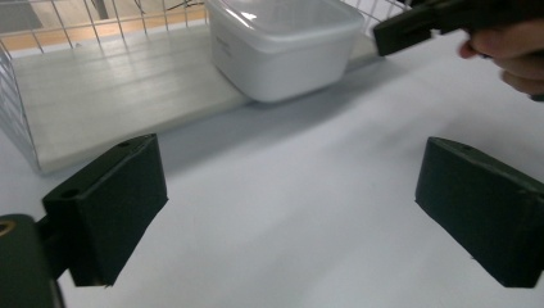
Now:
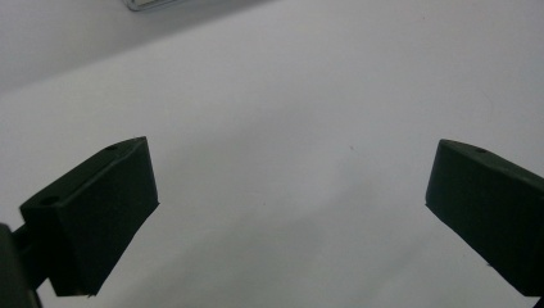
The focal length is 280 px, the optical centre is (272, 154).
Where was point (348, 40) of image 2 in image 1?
[296, 225]
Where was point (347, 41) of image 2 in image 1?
[294, 227]
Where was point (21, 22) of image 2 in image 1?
out of view
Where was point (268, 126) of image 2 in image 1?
out of view
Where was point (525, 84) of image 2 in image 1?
[487, 291]
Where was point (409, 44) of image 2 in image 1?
[363, 229]
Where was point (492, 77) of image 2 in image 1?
[452, 281]
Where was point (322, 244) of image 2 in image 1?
out of view
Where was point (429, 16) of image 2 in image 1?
[382, 184]
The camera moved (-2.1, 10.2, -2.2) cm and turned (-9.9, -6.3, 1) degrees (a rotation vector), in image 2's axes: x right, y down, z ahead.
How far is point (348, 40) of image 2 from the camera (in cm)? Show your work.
Match in image 1: (296, 225)
Lens distortion: small
Corrected for the turn = (296, 225) rotated by (9.9, 6.3, -1) degrees = (327, 175)
Parallax in y = 175 - 40 = 135 px
Pixels from centre = 175 - 154 = 21 px
Depth = (focal length · move down - pixels from centre · move ahead) / parallax = (280 · 10.2 - 21 · (-2.2)) / 135 = (2856 - (-46.2)) / 135 = 2902.2 / 135 = 21.5 cm
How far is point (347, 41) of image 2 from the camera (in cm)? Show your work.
Match in image 1: (294, 227)
Lens distortion: small
Corrected for the turn = (294, 227) rotated by (9.9, 6.3, -1) degrees = (325, 177)
Parallax in y = 177 - 41 = 136 px
Pixels from centre = 177 - 154 = 23 px
Depth = (focal length · move down - pixels from centre · move ahead) / parallax = (280 · 10.2 - 23 · (-2.2)) / 136 = (2856 - (-50.6)) / 136 = 2906.6 / 136 = 21.4 cm
